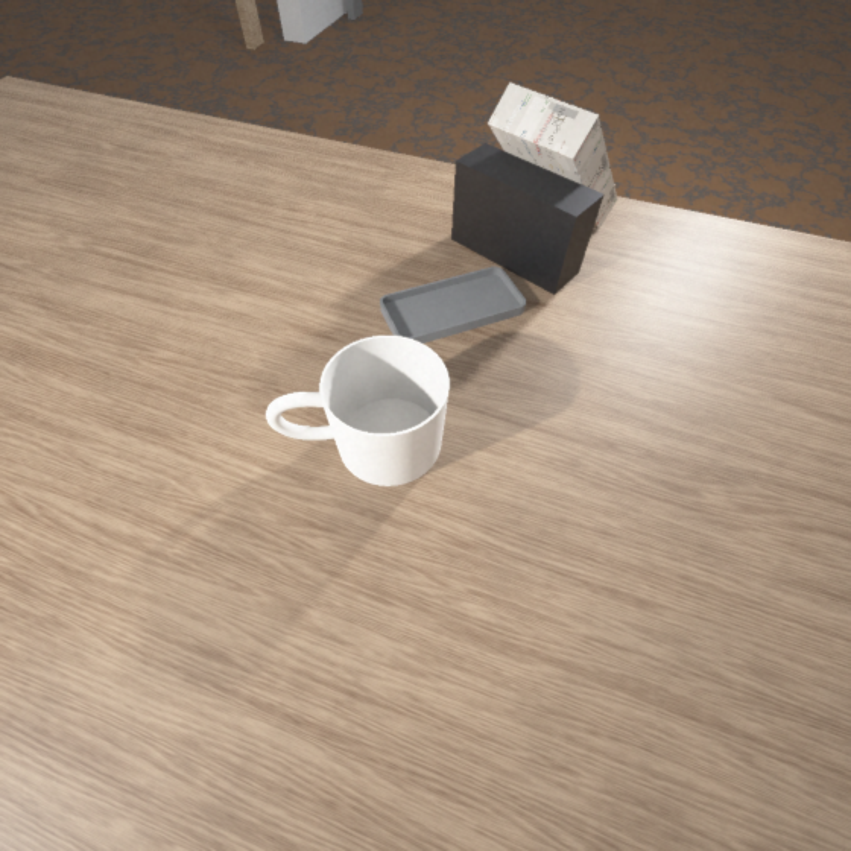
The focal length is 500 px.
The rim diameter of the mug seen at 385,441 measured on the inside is 8.2 cm.
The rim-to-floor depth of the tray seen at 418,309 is 0.8 cm.
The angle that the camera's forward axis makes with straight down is 34 degrees.
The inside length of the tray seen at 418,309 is 12.3 cm.
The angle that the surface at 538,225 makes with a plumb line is 0 degrees.
